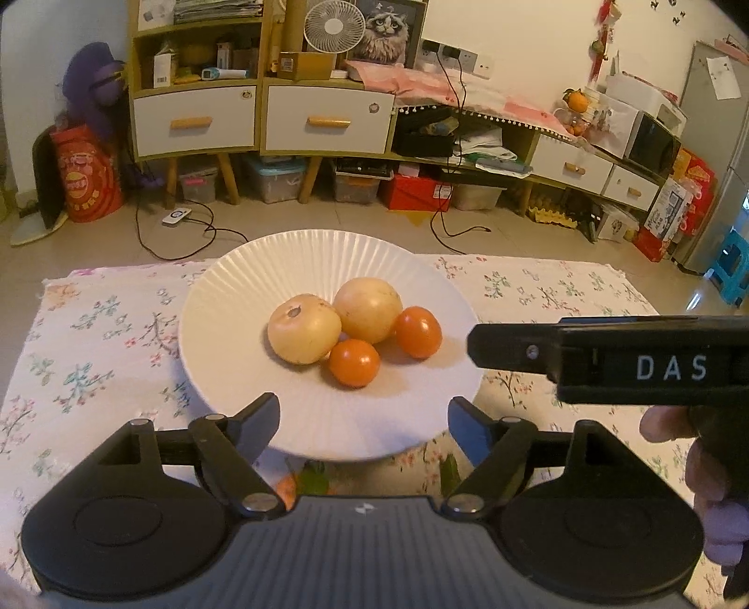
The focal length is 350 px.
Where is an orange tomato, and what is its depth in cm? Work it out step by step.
Position in the image: (417, 328)
Endpoints: (400, 314), (436, 351)
Size in pixels = √((436 - 400)² + (351 - 314)²) = 52 px
Actual size ≈ 3.6 cm
Depth = focal length · actual size / size in pixels = 350 · 3.6 / 52 = 24.2 cm
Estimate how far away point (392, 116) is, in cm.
89.1
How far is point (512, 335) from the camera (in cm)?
11.6
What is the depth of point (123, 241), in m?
0.82
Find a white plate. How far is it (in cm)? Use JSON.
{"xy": [230, 362], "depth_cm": 20.9}
